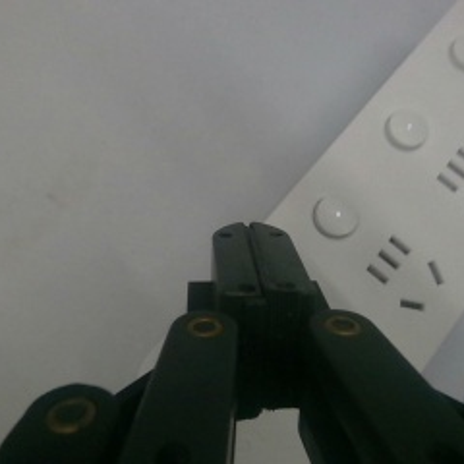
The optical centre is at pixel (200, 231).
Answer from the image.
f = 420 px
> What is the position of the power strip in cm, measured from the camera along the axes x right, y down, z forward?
(8.8, -1.6, 14.3)
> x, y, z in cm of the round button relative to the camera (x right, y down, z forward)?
(4.3, -0.5, 13.7)
